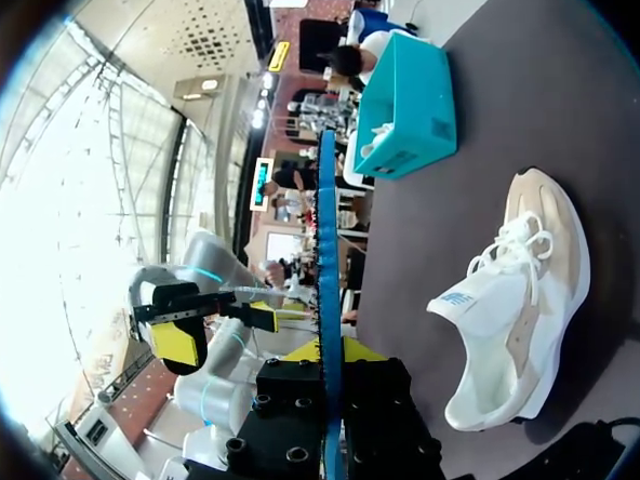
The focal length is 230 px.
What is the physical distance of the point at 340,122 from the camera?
4034 millimetres

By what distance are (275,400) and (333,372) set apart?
0.073ft

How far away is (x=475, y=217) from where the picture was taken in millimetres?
314

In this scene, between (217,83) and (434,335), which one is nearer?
(434,335)

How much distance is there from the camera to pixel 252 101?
18.030 ft

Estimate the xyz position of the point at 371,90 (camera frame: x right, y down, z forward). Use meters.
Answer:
(0.159, -0.497, 0.620)

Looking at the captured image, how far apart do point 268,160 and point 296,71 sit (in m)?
2.731

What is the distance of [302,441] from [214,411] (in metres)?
0.488

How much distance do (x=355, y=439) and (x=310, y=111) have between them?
188.29 inches

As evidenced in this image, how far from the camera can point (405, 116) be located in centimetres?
35.2

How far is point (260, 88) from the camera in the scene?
5336mm

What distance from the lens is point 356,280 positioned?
2.741 m

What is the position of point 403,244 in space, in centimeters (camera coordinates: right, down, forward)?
(23.0, 1.2, 59.8)

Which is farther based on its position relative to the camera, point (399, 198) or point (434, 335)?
point (399, 198)

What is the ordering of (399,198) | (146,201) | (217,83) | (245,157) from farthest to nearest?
(245,157) > (217,83) > (146,201) > (399,198)

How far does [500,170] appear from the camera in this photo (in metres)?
0.251

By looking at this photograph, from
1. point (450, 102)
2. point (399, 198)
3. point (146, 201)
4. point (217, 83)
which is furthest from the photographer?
point (217, 83)

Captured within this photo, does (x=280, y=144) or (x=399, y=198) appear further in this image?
(x=280, y=144)

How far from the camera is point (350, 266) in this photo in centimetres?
275.6

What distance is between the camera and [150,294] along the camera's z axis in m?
0.189

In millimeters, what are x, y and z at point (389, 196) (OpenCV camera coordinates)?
(238, -153, 751)

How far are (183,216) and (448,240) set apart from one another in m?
6.524

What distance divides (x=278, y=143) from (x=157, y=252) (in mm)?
4355
